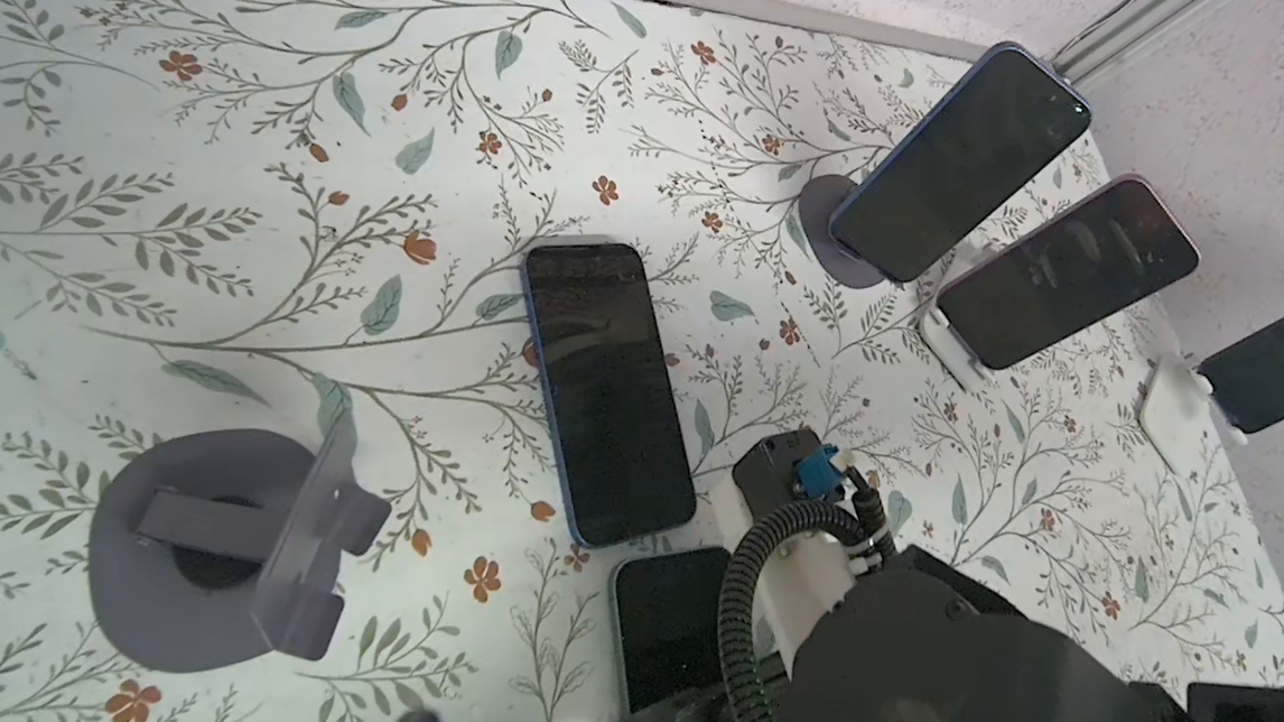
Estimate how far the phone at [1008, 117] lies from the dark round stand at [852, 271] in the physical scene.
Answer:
about 149 mm
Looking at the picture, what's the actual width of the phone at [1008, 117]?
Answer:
about 69 mm
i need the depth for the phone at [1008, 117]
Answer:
about 409 mm
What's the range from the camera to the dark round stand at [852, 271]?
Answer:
about 525 mm
